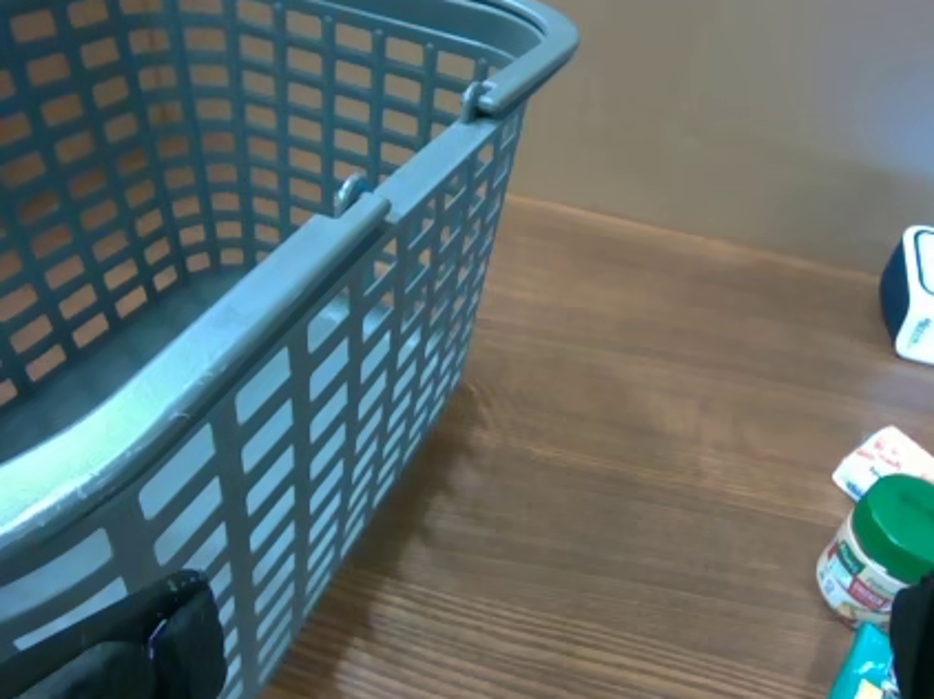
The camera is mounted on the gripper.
How far sideways must you move the gripper to be aligned with the jar lid at (912,527)? (Unit: mm)
201 millimeters to the right
Along the tool's pointing axis, how far past the tip is the jar lid at (912,527)? (Unit: mm)
~260 millimeters
